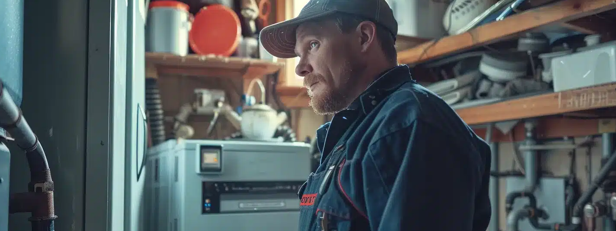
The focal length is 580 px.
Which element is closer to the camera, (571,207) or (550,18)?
(550,18)

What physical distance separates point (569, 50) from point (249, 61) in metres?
1.42

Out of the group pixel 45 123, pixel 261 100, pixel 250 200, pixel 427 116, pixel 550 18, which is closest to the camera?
pixel 427 116

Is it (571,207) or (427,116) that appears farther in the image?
(571,207)

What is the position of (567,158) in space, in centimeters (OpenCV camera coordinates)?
(117, 20, 269)

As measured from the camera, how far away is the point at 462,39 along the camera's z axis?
7.99 feet

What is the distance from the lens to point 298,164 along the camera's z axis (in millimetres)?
2533

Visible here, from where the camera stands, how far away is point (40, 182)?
1113 millimetres

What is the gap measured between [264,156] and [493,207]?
1.25m

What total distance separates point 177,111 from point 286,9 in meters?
0.81

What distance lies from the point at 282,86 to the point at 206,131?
480 mm

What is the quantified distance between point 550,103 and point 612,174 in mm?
500

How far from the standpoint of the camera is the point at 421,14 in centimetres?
278

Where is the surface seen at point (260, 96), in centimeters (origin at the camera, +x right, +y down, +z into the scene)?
(-27, -11, 323)

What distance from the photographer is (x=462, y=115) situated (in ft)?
8.28

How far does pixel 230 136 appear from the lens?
293 centimetres

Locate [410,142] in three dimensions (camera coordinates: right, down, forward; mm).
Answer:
(164, 44, 944)

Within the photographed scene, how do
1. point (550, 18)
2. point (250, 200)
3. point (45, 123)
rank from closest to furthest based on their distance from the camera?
point (45, 123) < point (550, 18) < point (250, 200)

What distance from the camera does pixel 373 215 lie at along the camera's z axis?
97 centimetres

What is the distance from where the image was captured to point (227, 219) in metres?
2.34

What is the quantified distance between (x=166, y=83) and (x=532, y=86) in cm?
182

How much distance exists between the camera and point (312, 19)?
1.33 metres

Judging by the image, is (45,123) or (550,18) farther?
(550,18)
